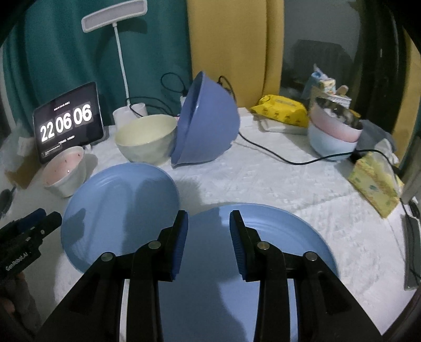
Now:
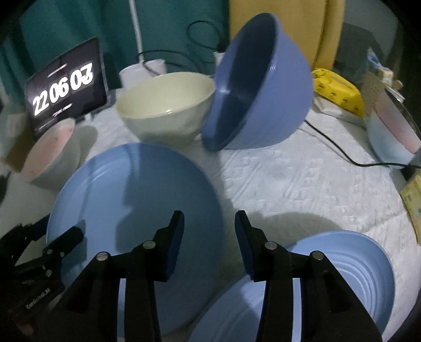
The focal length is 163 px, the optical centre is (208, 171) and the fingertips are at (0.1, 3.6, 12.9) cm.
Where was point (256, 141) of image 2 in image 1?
[197, 157]
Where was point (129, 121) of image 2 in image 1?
[122, 148]
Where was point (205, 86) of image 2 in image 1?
[170, 123]
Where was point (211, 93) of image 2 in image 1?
[174, 128]
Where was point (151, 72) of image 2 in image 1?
[136, 113]
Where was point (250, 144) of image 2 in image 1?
[194, 158]
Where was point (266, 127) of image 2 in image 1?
[201, 147]
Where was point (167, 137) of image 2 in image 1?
[147, 158]
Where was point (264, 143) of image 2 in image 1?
[205, 157]
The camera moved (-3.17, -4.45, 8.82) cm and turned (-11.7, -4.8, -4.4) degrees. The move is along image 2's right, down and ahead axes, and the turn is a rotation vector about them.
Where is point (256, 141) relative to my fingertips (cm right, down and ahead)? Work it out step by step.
Same point in image 1: (197, 157)
Lens distortion: small
With the camera's turn undone = (197, 157) rotated by (11.7, 4.8, 4.4) degrees = (213, 122)
Shift in x = 213 - 256 = -43 px
Pixels from centre = 213 - 208 = 5 px
Depth = (focal length · move right - pixels from centre · move ahead) / shift = (163 · (-3.17) - 5 · 8.82) / (-43) = (-516.71 - 44.1) / (-43) = -560.81 / (-43) = 13.0 cm
Right of the camera ≈ 4.0 cm
Down from the camera ≈ -2.5 cm
From the fingertips = (right, down, depth) - fingertips = (4.0, -2.5, 13.0) - (0.1, 3.6, 12.9) = (3.9, -6.1, 0.1) cm
Is that point where the fingertips would close? no
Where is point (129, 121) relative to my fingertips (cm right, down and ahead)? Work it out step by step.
Same point in image 1: (122, 148)
Lens distortion: noticeable, but triangulation still works here
With the camera's turn undone = (122, 148) rotated by (11.7, 4.8, 4.4) degrees = (138, 108)
Shift in y = 108 - 121 = -13 px
Pixels from centre = 108 - 171 = -63 px
Depth = (focal length · move down - pixels from centre · move ahead) / shift = (163 · (-4.45) - (-63) · 8.82) / (-13) = (-725.35 - (-555.66)) / (-13) = -169.69 / (-13) = 13.1 cm
Right of the camera ≈ -7.3 cm
Down from the camera ≈ -4.6 cm
From the fingertips = (right, down, depth) - fingertips = (-7.3, -4.6, 13.1) - (0.1, 3.6, 12.9) = (-7.4, -8.2, 0.2) cm
Is that point where the fingertips would close? no
